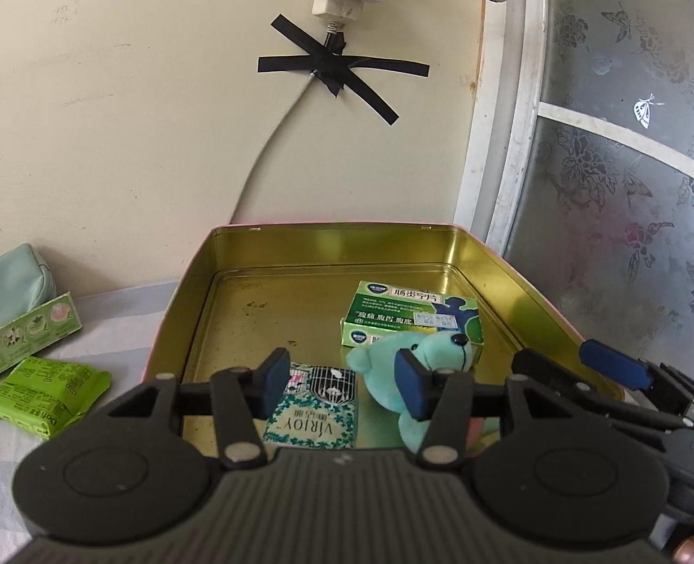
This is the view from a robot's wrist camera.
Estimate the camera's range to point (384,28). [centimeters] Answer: 33.5 centimetres
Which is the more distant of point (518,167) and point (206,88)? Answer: Point (518,167)
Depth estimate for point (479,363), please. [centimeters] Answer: 28.6 centimetres
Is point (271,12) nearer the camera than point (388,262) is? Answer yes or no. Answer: Yes
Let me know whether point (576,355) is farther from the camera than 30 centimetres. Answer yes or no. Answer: No
